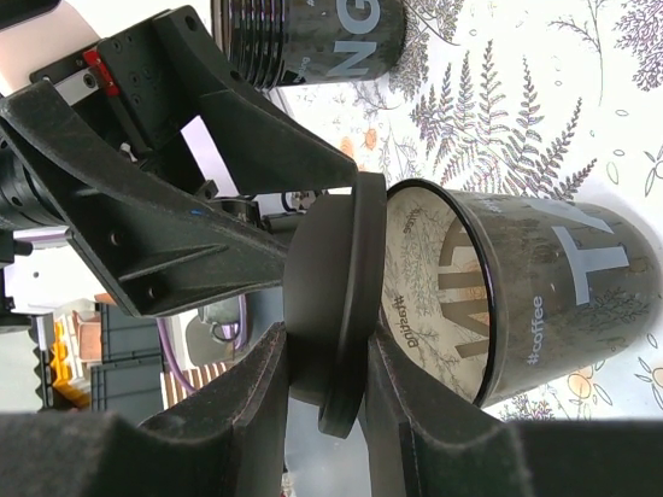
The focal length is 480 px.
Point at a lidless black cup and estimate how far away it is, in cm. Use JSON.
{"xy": [510, 291], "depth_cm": 13.9}
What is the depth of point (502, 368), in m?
0.145
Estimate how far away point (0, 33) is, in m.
0.179
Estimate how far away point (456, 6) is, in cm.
27.6
